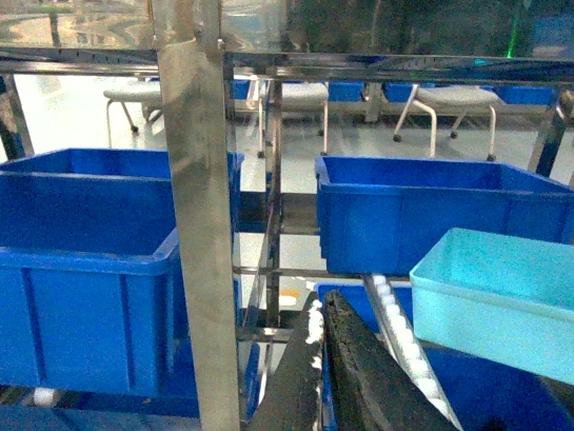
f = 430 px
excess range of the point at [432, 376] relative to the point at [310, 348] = 43.5 cm
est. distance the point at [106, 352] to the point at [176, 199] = 25.6 cm
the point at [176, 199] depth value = 28.6 cm
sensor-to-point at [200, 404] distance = 38.6 cm
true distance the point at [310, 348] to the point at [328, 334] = 1.6 cm
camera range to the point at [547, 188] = 84.5 cm
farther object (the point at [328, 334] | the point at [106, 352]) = the point at [106, 352]
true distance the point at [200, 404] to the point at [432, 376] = 28.4 cm
